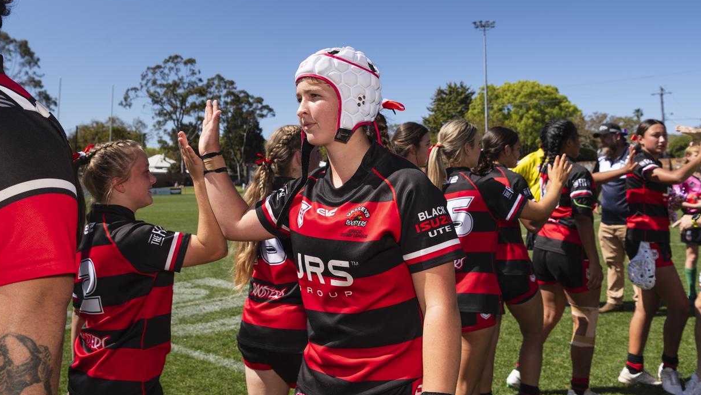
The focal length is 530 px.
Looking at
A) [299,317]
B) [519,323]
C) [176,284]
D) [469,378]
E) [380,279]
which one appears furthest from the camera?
[176,284]

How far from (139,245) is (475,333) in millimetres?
2475

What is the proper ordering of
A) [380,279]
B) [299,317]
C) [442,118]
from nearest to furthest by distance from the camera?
[380,279]
[299,317]
[442,118]

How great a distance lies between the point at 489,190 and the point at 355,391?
2.36 meters

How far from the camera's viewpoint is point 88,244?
285 cm

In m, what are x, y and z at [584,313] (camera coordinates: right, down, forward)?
(2.23, 1.10, 5.08)

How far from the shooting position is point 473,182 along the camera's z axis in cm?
421

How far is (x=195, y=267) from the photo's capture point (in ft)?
39.6

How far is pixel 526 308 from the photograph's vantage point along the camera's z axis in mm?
4519

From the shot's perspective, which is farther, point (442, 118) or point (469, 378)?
point (442, 118)

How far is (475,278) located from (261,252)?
1637mm

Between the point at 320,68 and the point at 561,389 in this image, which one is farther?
the point at 561,389

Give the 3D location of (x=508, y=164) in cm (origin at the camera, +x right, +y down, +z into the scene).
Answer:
(152, -31, 513)

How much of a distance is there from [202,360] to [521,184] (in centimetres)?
412

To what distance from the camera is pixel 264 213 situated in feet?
8.57

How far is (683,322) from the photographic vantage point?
17.3 ft

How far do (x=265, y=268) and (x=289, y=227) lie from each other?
100cm

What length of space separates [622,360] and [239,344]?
4.83 metres

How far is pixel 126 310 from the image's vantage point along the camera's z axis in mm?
2811

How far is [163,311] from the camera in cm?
297

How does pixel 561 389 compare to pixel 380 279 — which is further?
pixel 561 389

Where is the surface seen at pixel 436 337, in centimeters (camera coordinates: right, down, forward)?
(31, 51, 195)

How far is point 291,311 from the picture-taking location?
10.9ft
